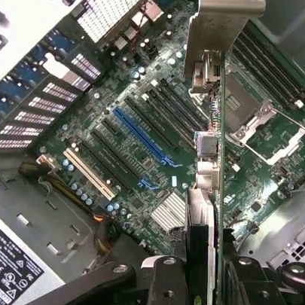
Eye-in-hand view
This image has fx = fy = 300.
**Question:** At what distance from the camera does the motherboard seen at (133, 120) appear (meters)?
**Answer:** 0.392 m

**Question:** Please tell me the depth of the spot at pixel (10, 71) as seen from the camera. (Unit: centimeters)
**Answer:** 26.7 cm

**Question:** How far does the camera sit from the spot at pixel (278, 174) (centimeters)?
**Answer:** 37.8 cm

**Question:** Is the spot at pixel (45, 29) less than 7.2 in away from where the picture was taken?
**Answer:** No

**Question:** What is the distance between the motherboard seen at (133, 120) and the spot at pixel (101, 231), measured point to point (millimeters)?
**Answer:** 145 mm

